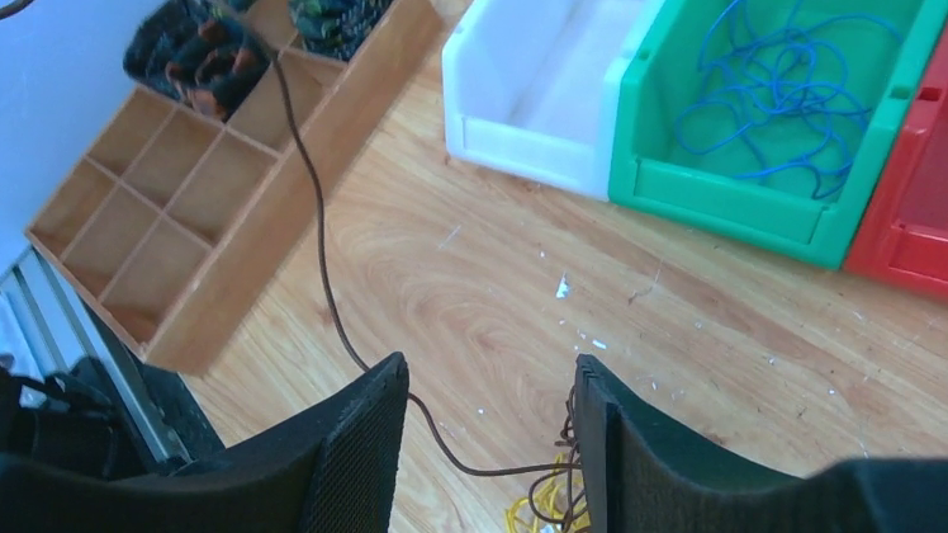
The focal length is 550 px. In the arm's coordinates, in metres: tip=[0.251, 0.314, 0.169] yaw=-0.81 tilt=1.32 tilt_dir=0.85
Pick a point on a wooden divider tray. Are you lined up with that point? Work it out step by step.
Wooden divider tray: pixel (170, 223)
Where the gripper would land if lowered vertically: (610, 454)
Error right in the picture ~ -0.319 m
Error up in the picture ~ 0.183 m
Picture right, in the arm's axes = (cos(yaw), sin(yaw)) = (cos(-0.81), sin(-0.81)) = (0.689, -0.724)
Picture up, in the arm's axes = (-sin(yaw), cos(yaw)) = (0.724, 0.689)
Move = error right * picture right + error up * picture up = -0.319 * (0.689, -0.724) + 0.183 * (0.724, 0.689) = (-0.087, 0.357) m
Target = tip + move = (0.251, 0.314) + (-0.087, 0.357) = (0.164, 0.671) m
Length of the move = sqrt((-0.087)**2 + 0.357**2) = 0.367 m
Lined up (within 0.02 m)? 0.367 >= 0.02, so no
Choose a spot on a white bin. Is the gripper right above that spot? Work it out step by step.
White bin: pixel (540, 48)
Where the gripper would land if lowered vertically: (610, 454)
Error right in the picture ~ -0.024 m
Error up in the picture ~ 0.281 m
Picture right, in the arm's axes = (cos(yaw), sin(yaw)) = (cos(-0.81), sin(-0.81)) = (0.689, -0.724)
Picture up, in the arm's axes = (-sin(yaw), cos(yaw)) = (0.724, 0.689)
Move = error right * picture right + error up * picture up = -0.024 * (0.689, -0.724) + 0.281 * (0.724, 0.689) = (0.187, 0.211) m
Target = tip + move = (0.251, 0.314) + (0.187, 0.211) = (0.438, 0.525) m
Length of the move = sqrt(0.187**2 + 0.211**2) = 0.282 m
Lined up (within 0.02 m)? 0.282 >= 0.02, so no
